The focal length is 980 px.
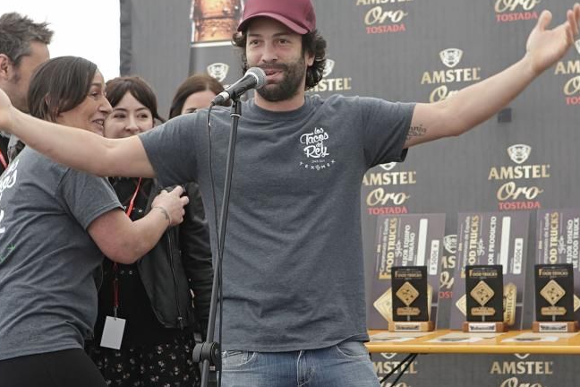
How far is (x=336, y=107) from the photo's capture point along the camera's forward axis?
2150 millimetres

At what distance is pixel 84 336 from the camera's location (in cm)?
231

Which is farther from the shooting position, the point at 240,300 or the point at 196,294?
the point at 196,294

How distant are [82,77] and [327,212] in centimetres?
72

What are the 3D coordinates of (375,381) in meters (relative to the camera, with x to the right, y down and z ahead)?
(0.18, 0.40, 2.08)

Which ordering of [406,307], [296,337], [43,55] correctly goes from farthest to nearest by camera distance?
[406,307]
[43,55]
[296,337]

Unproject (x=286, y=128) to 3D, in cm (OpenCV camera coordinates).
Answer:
(-1, -14, 210)

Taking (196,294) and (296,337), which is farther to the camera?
(196,294)

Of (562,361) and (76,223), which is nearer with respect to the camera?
(76,223)

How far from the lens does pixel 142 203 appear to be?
9.81 feet

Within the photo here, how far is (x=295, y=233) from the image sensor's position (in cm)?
204

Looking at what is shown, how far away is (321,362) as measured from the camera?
2011 mm

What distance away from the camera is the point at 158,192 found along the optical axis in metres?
3.00

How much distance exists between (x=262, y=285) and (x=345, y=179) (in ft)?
0.95

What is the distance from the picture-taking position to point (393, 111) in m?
2.14

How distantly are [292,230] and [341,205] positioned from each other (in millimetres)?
122

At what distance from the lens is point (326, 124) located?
2114 millimetres

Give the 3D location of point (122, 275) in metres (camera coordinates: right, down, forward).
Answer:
(-0.49, 0.24, 2.86)

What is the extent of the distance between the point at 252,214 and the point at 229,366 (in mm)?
321

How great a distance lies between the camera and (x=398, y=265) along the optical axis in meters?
3.72

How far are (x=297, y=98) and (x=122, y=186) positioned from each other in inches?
39.7

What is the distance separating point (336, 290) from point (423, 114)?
43cm

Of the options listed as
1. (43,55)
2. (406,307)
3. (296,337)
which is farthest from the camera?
(406,307)
